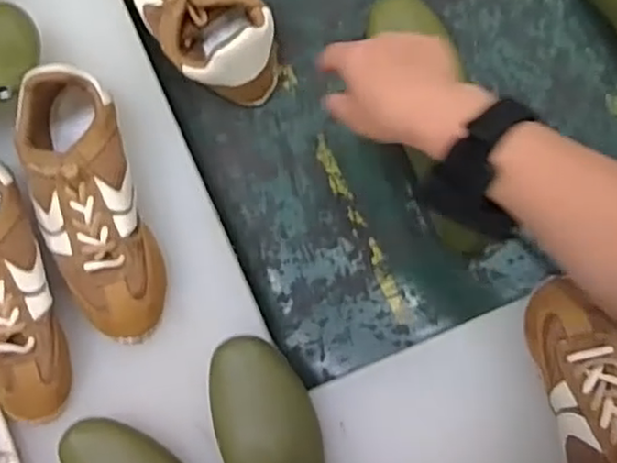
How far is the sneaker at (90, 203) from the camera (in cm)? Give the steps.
Opposite edges: (44, 65), (132, 342)
True span parallel to the image plane ~ 24.4 cm
Apparent span = sqrt((132 - 44)**2 + (342 - 65)**2) = 291 px
Focal length ~ 690 px
Depth = focal length * true span / apparent span = 690 * 24.4 / 291 = 57.9 cm
